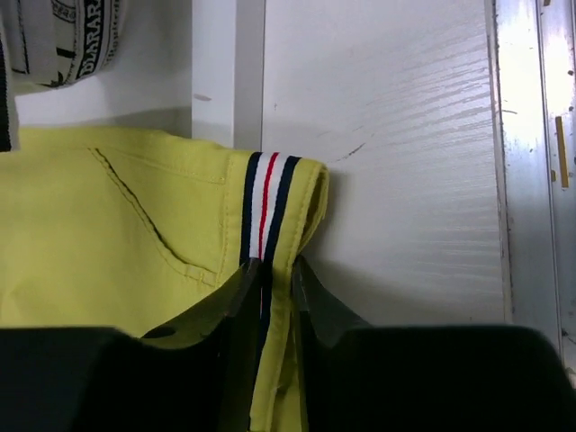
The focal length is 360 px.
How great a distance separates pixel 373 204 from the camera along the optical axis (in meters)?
0.140

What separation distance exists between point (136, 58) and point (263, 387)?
8.00 inches

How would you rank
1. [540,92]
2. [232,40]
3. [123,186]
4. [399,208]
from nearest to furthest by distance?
[540,92] < [399,208] < [232,40] < [123,186]

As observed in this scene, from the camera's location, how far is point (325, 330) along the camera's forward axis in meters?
0.074

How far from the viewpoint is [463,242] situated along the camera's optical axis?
12.3 centimetres

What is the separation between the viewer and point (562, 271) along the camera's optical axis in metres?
0.112

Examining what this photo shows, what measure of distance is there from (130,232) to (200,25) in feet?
0.426

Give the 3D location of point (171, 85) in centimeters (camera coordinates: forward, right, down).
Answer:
(20.2, -6.8, -7.6)

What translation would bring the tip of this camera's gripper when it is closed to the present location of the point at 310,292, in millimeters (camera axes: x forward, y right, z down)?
(-48, 11, 2)

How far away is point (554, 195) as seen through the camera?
0.111 meters

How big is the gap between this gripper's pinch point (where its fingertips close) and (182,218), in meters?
0.063

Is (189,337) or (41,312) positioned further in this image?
(41,312)

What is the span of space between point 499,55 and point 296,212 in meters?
0.086

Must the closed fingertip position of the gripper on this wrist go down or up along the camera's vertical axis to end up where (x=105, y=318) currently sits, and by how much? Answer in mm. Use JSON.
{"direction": "down", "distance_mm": 53}

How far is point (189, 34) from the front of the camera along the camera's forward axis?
19.1 centimetres

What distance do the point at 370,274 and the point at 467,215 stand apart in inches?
1.71

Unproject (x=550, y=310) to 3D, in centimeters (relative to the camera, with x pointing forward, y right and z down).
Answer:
(11.4, 8.5, 3.0)

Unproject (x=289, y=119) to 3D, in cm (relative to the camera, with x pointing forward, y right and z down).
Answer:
(15.7, 0.0, -4.4)

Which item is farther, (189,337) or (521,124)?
(521,124)

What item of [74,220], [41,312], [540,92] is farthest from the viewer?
[41,312]

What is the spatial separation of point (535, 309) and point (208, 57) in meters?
0.173

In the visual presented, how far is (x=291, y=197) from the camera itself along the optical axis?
0.455ft

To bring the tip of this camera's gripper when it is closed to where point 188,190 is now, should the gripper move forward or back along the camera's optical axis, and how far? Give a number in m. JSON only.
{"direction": "forward", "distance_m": 0.026}

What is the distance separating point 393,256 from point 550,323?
0.177ft

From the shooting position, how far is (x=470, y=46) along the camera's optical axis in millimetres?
116

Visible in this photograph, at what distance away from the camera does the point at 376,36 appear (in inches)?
5.22

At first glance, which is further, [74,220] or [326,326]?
[74,220]
